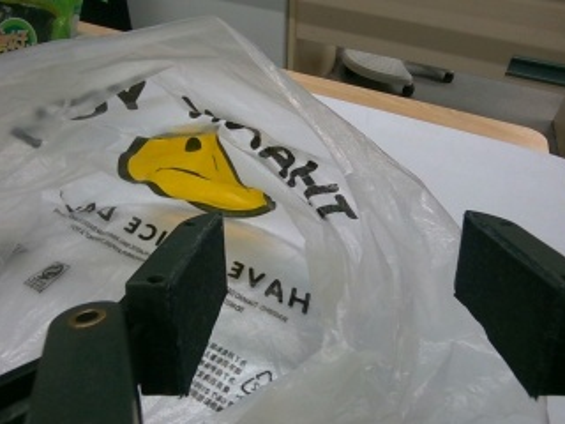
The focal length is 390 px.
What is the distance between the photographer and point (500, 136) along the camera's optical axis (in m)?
0.426

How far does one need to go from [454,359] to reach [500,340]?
0.417 feet

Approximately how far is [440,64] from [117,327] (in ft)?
4.880

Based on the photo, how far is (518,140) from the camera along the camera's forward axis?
0.425 meters

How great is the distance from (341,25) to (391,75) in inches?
19.60

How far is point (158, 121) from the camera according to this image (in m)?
0.238

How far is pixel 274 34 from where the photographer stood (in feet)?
4.870

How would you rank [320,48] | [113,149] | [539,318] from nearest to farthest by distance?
[539,318], [113,149], [320,48]

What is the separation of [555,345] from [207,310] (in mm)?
69

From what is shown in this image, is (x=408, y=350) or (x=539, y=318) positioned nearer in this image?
(x=539, y=318)

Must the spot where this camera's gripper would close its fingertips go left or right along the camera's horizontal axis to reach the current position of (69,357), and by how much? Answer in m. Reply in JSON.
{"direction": "left", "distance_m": 0.047}

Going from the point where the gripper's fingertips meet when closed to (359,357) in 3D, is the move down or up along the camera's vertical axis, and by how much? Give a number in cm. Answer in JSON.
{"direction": "down", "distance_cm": 6.4}

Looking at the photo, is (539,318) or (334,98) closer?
(539,318)

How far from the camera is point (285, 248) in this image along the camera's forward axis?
0.266m

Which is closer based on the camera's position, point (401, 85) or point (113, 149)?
point (113, 149)

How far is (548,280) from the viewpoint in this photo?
6.2 centimetres

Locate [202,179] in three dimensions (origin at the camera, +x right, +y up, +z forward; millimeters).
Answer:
(-53, 22, 263)

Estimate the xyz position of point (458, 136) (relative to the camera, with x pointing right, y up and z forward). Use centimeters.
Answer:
(18.4, 7.8, 38.7)

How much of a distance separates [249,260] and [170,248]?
0.176 m

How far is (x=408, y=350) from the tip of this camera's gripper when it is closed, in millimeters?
108

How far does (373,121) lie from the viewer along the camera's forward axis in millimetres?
405

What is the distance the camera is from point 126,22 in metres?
1.472

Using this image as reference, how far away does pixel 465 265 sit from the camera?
89 millimetres

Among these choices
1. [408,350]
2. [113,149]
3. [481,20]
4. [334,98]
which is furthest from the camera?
[481,20]

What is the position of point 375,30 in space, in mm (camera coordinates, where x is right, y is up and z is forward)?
(335, 650, 1352)

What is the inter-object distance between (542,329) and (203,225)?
0.237 ft

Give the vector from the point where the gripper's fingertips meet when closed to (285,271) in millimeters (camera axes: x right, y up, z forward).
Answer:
(-15, -32, 140)
